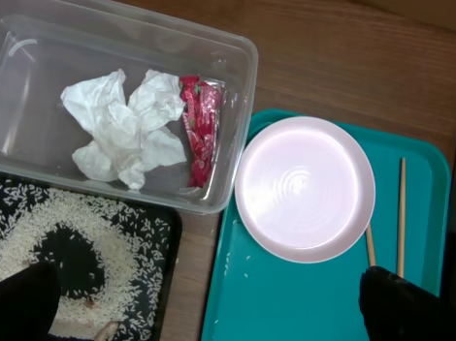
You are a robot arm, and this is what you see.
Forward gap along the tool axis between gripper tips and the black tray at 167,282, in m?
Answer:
Roughly 0.214 metres ahead of the tips.
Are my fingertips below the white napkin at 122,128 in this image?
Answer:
Yes.
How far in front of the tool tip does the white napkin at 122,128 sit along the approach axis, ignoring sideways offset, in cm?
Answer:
That'd be 27.1 centimetres.
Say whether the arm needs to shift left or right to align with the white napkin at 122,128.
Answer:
I'd say left.
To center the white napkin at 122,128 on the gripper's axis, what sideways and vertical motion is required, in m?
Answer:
The alignment correction needed for the white napkin at 122,128 in the end effector's frame is 0.101 metres to the left and 0.045 metres down.
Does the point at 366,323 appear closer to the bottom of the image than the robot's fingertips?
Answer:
Yes.
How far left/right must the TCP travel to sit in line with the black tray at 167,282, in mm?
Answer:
For the black tray at 167,282: 54 millimetres to the left.
